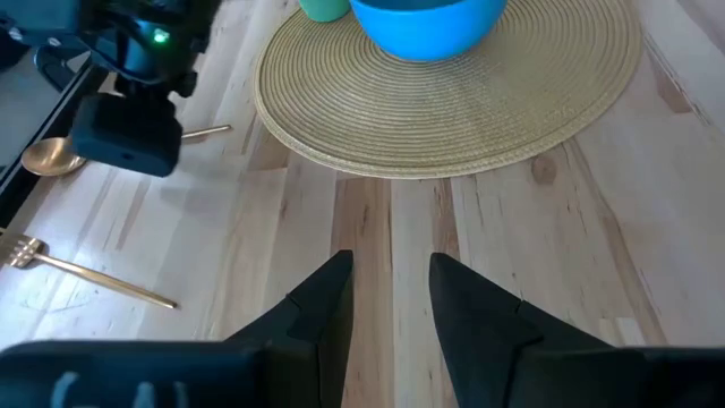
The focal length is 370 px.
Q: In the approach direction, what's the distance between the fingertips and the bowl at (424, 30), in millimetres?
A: It's 233mm.
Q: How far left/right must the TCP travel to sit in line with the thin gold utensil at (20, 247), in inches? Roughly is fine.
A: Estimate: 13in left.
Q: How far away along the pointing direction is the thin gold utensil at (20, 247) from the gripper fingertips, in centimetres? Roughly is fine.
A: Estimated 20cm.
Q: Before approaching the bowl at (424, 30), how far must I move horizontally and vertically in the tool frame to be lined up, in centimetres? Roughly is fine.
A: Move 4cm right and 9cm up.
